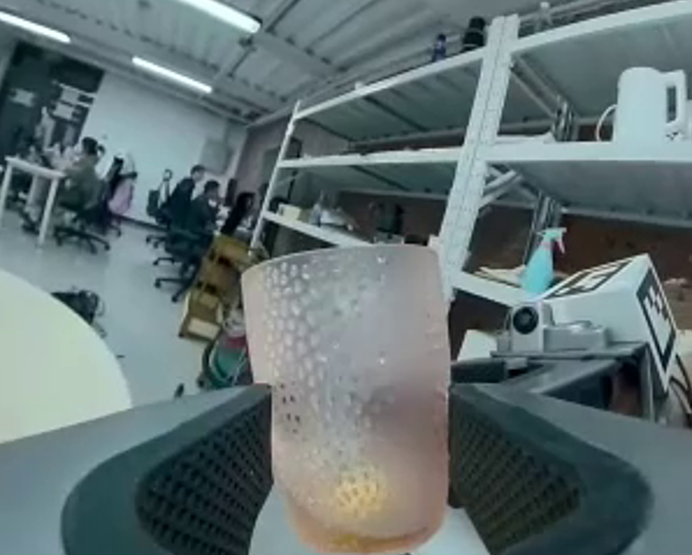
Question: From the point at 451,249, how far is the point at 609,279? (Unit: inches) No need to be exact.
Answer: A string stretched from the point at 451,249 to the point at 609,279 would measure 39 in.

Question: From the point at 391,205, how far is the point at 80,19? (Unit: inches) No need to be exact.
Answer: A string stretched from the point at 391,205 to the point at 80,19 would measure 217 in.

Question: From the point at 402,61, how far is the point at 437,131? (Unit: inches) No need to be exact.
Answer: A string stretched from the point at 402,61 to the point at 437,131 would measure 46 in.

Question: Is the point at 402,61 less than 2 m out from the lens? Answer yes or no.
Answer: No.

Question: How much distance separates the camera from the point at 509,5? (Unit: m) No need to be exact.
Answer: The camera is separated from the point at 509,5 by 1.57 m.

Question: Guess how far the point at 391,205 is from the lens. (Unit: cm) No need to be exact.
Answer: The z-distance from the camera to the point at 391,205 is 167 cm.

